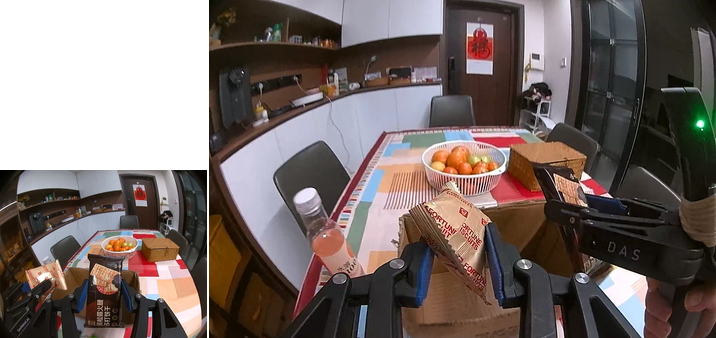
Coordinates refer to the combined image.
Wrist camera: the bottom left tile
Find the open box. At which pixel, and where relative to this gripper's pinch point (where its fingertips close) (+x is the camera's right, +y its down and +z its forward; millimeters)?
(130,281), offset (81, 34, 106)

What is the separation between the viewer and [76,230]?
1386 millimetres

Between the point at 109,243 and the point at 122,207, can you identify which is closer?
the point at 109,243

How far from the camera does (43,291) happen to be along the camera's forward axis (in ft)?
0.30

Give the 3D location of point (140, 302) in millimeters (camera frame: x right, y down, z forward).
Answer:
(35, 43, 65)

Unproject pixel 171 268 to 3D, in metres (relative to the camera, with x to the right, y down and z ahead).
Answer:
(0.398, 0.054, 0.351)

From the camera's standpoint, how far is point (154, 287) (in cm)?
29.8

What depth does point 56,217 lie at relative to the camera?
1.28 m

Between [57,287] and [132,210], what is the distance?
93.86 inches

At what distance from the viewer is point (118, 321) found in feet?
0.28

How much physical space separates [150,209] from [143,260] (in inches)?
82.92

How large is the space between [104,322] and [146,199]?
2509mm

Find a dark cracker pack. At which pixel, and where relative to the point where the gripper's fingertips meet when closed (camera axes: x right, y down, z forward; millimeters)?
[105,291], offset (0, 9, -24)

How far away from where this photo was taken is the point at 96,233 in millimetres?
1076

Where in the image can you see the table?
(174, 286)

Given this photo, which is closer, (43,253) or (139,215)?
(43,253)

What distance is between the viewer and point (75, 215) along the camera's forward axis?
1.53 m

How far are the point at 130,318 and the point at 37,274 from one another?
287mm

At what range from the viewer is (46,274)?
0.12 meters

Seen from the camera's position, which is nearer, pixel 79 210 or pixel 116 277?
pixel 116 277
